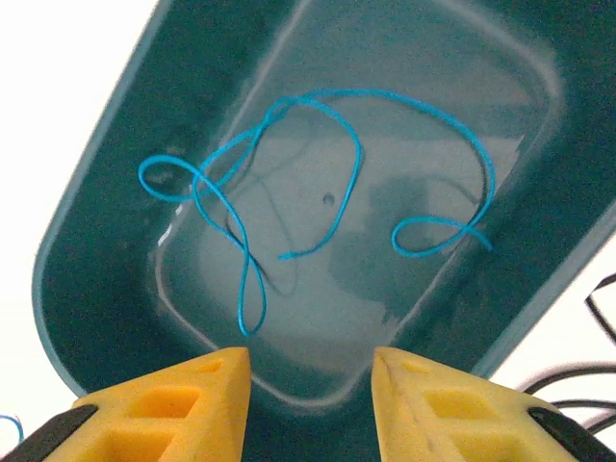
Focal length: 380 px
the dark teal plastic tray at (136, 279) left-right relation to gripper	left
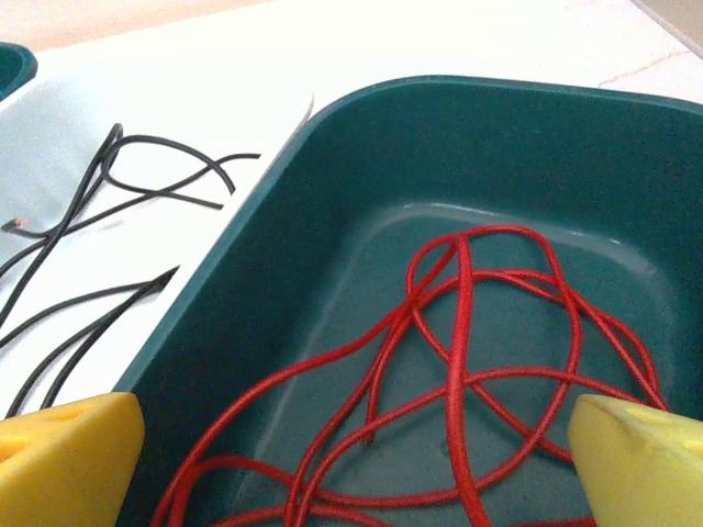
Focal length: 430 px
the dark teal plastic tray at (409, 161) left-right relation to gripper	right
